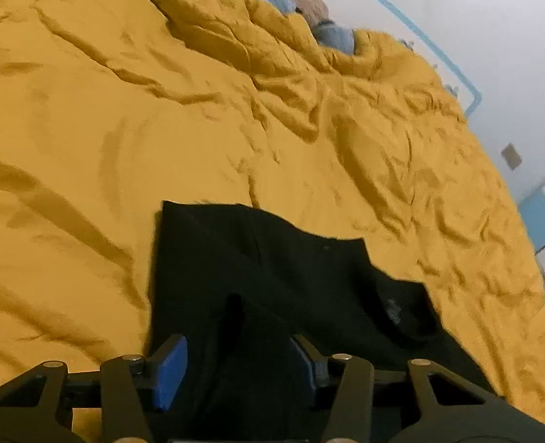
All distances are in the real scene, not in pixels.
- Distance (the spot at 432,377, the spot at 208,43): 60.9 cm.
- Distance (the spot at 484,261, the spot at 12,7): 86.8 cm.
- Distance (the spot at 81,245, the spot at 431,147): 72.8 cm.
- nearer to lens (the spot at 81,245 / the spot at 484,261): The spot at 81,245.
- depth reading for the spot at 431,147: 72.7 cm.
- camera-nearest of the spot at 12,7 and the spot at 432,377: The spot at 432,377.
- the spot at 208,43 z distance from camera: 56.1 cm.
